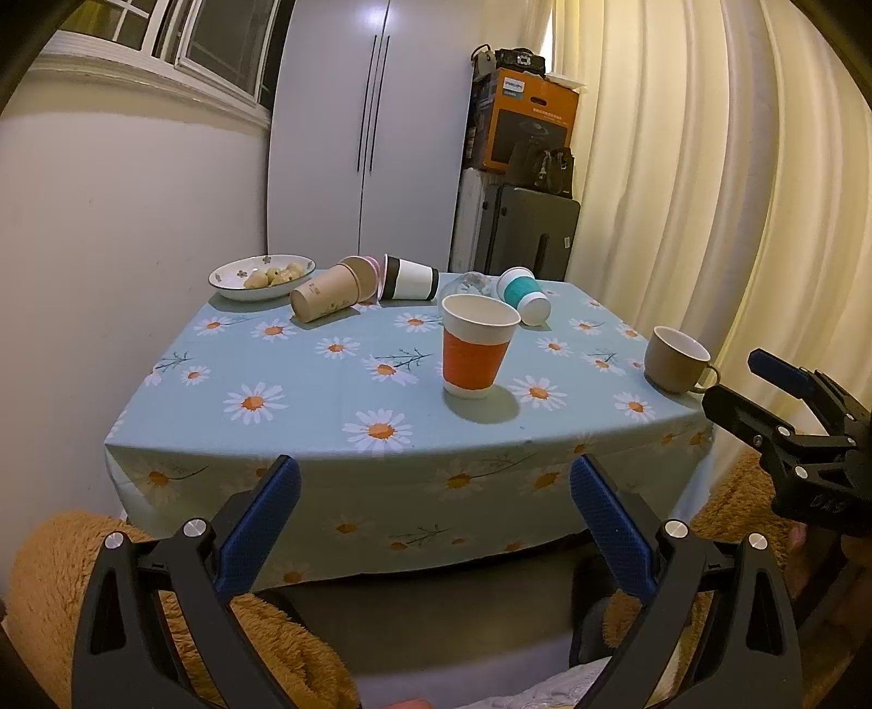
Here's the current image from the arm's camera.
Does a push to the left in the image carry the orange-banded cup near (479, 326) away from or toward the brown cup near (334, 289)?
toward

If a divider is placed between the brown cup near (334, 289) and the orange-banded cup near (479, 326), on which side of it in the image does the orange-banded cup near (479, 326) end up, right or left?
right

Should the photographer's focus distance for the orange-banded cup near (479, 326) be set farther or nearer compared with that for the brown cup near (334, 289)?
nearer

